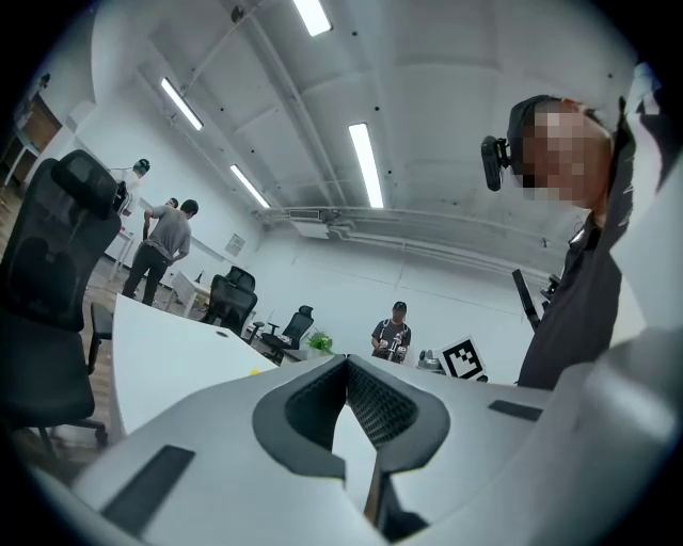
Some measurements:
A string stretched from the spot at pixel (x=424, y=224) to the spot at pixel (x=287, y=228) would measure 12.3 ft.
The camera depth at the spot at pixel (x=261, y=302) is 12.2 ft.
Along the camera's viewing axis, the spot at pixel (x=287, y=228) is 15.3 ft out.
The direct distance between the spot at pixel (x=480, y=190) and the spot at pixel (x=347, y=321) works out to 11.1 ft.
The distance from the camera to the spot at pixel (x=446, y=298) is 8.6 ft.
The spot at pixel (x=446, y=298) and the spot at pixel (x=425, y=230) sit about 4.6 ft from each other.
